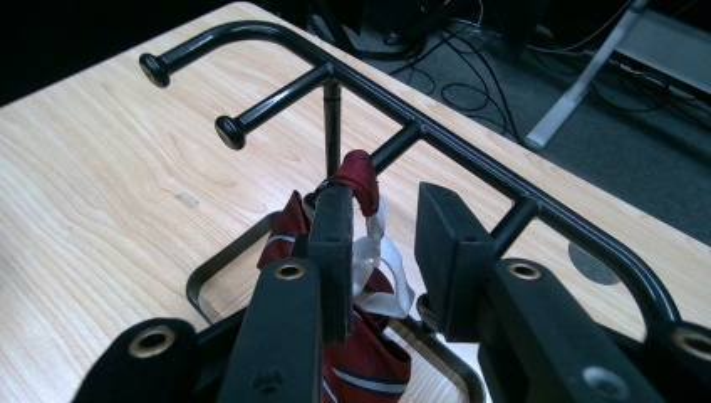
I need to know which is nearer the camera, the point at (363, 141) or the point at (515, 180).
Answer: The point at (515, 180)
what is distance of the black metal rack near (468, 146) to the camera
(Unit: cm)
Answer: 12 centimeters
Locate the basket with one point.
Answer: Not in frame
